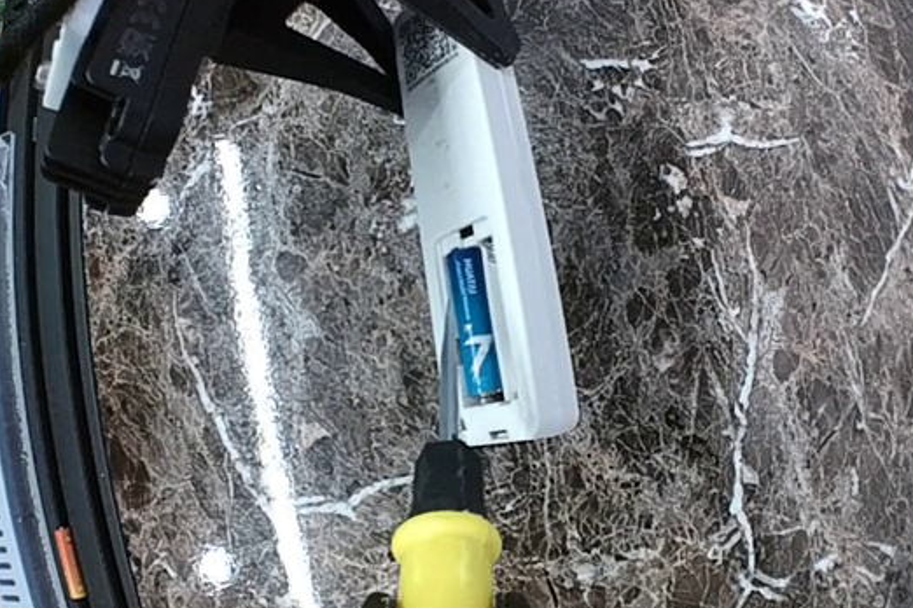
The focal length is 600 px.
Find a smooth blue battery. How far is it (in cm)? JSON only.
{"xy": [466, 261], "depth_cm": 17.2}
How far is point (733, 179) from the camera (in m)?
0.28
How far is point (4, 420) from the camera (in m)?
0.30
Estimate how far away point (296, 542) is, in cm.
28.3
